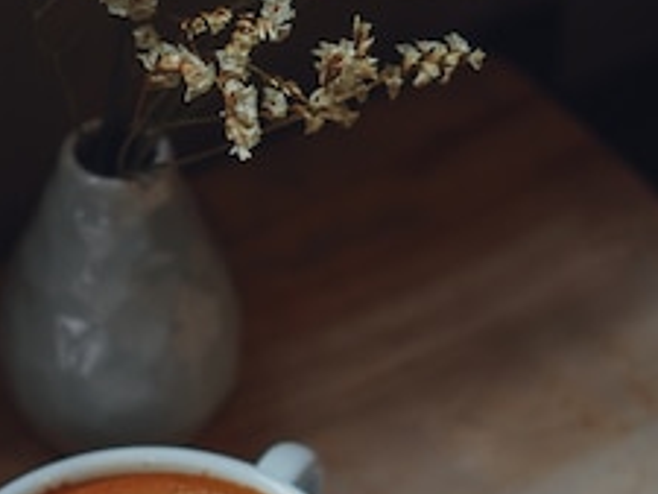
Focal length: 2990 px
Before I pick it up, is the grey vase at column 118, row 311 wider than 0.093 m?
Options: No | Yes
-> No
